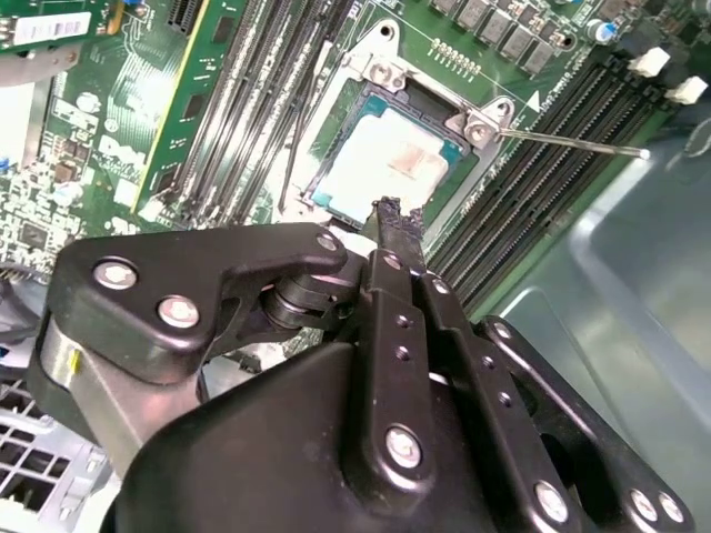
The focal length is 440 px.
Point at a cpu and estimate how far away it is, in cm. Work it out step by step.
Position in the image: (383, 167)
Edges: (355, 221), (416, 124)
Apparent span = sqrt((416 - 355)^2 + (221 - 124)^2) = 115 px
Real span: about 4.9 cm
Distance = focal length * real span / apparent span = 440 * 4.9 / 115 = 18.7 cm
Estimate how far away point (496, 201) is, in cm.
20.0
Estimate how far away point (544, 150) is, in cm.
18.7
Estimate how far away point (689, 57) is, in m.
0.165
